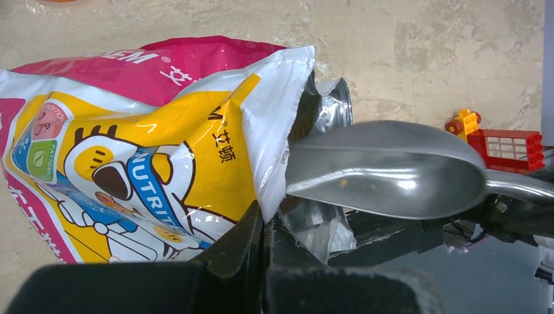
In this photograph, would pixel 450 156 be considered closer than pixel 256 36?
Yes

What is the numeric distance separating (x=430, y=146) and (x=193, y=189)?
14.0 centimetres

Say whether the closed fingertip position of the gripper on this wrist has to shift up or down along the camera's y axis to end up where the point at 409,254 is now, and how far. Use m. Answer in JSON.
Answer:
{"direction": "down", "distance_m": 0.157}

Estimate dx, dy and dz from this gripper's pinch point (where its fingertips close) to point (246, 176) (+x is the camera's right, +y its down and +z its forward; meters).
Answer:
(-0.010, -0.015, 0.000)

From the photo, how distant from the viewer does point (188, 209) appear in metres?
0.153

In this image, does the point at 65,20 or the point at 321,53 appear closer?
the point at 65,20

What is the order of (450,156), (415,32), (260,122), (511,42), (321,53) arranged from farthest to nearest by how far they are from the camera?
(511,42)
(415,32)
(321,53)
(450,156)
(260,122)

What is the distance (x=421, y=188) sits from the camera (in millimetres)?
194

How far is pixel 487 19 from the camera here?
1.732 ft

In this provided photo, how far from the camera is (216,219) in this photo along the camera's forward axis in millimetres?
156

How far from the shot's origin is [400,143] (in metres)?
0.172

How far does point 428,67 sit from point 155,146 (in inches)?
19.68

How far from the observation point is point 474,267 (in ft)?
1.980

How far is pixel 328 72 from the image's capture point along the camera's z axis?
1.411ft

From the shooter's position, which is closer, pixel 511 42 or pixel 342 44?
pixel 342 44

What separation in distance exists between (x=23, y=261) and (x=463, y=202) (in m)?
0.460

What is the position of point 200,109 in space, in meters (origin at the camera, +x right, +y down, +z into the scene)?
(-0.047, -0.029, 0.161)

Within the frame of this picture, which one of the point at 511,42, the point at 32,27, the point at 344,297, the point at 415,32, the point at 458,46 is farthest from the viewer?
the point at 511,42

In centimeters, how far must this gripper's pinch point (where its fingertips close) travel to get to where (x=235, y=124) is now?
4.5

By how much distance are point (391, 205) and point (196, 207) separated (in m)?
0.135

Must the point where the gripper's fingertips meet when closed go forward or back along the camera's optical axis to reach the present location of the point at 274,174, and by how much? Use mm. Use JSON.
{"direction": "back", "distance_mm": 23}

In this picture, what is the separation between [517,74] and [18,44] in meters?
0.826

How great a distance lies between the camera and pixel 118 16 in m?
0.328

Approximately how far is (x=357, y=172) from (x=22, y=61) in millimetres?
372

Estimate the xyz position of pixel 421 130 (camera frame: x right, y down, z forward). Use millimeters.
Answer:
(91, -19, 180)

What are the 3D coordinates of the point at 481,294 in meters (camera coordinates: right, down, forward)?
(0.450, 0.303, 0.624)

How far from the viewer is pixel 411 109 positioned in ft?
1.621
